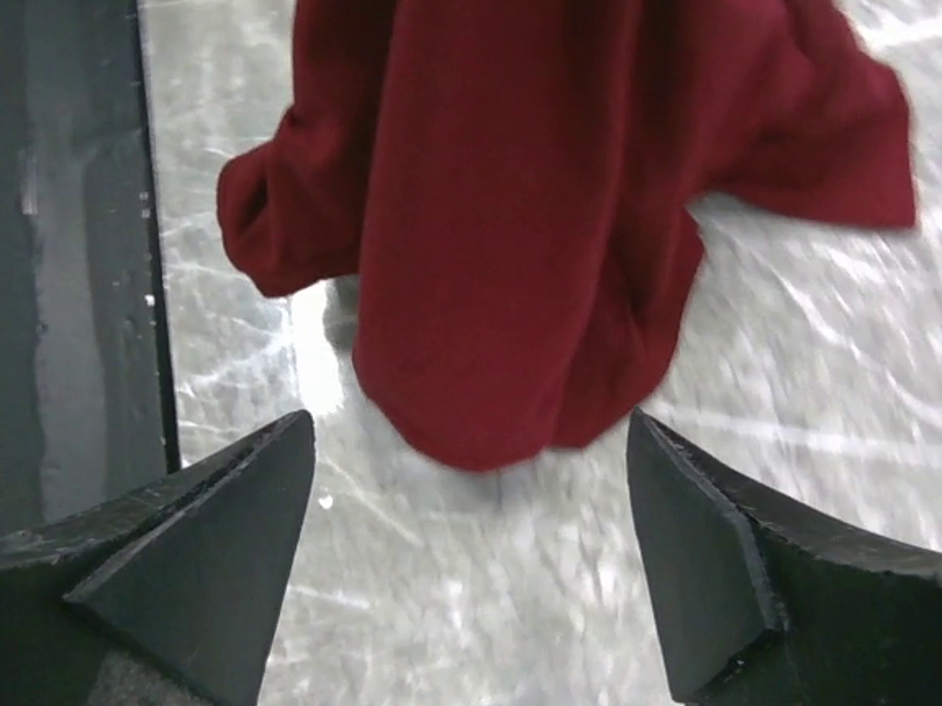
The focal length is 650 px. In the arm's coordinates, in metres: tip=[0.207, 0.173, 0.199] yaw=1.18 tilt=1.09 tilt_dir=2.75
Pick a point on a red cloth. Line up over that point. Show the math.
Red cloth: at (503, 126)
Where the gripper would land: (478, 454)
Gap right in the image ≈ 0.008 m
Gap up in the image ≈ 0.093 m
Image right, in the arm's axes = (cos(yaw), sin(yaw)) = (cos(1.18), sin(1.18)) = (0.381, 0.925)
Image up, in the arm's axes = (-sin(yaw), cos(yaw)) = (-0.925, 0.381)
Move = gap right · image right + gap up · image up = 0.008 · (0.381, 0.925) + 0.093 · (-0.925, 0.381) = (-0.083, 0.043) m
Target = tip + move = (0.207, 0.173) + (-0.083, 0.043) = (0.124, 0.216) m
Length of the move = √((-0.083)² + 0.043²) = 0.093 m
Lined up already (within 0.02 m)? 0.093 ≥ 0.02, so no
